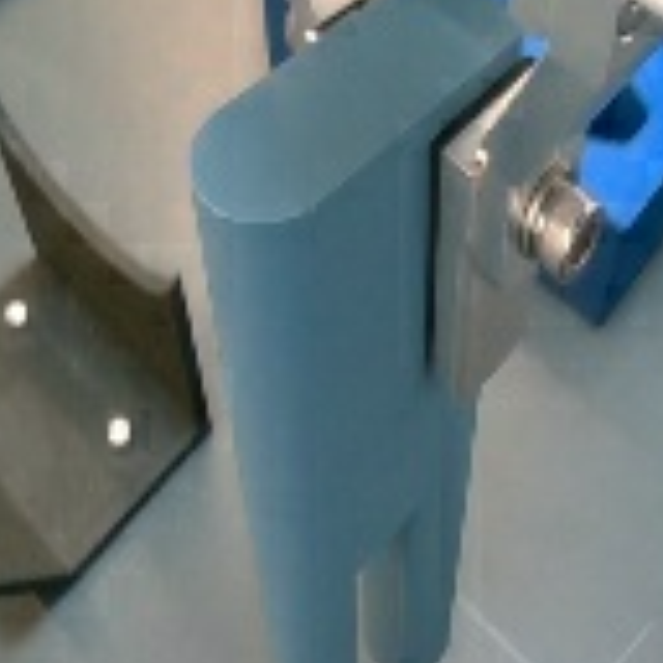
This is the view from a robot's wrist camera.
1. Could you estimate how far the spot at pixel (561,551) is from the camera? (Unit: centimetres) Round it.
33
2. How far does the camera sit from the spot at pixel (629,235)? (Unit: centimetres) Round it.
36
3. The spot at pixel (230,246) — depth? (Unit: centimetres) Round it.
11
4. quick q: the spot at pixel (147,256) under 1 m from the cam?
yes
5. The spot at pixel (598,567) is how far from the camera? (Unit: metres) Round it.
0.32
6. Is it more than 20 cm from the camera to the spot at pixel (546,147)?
no
